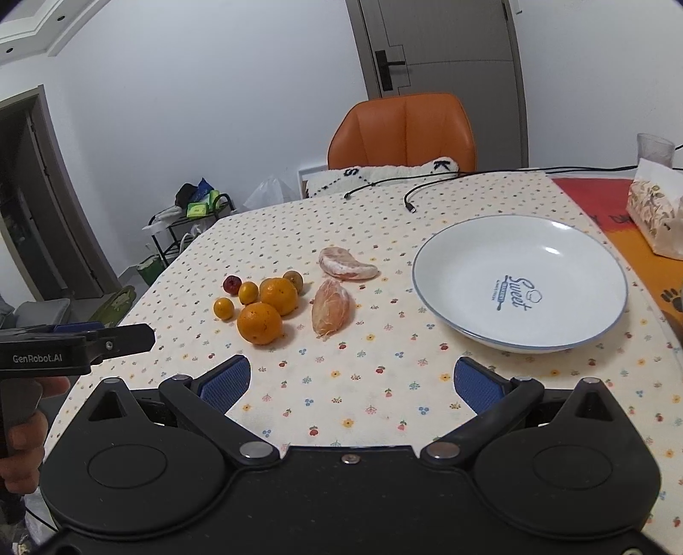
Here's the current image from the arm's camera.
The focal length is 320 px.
how far away is the plate at pixel x=431, y=273 from the camera in this shot
Round it.
0.3 m.
depth from camera for the spot at pixel x=164, y=289
Round it.
0.5 m.
Tell me if the spot at pixel x=160, y=223 is farther away than the spot at pixel x=179, y=42.
Yes.
camera to the spot at pixel x=170, y=170 distance pls
Round it.
1.9 m.
Compute the depth of the spot at pixel x=147, y=47 in camera coordinates. Round it.
1.3 m.
does the spot at pixel x=243, y=37 sit further than 1.1 m away from the lens
Yes.
Compute the depth of the spot at pixel x=430, y=83 in camera coordinates. Round it.
1.4 m.
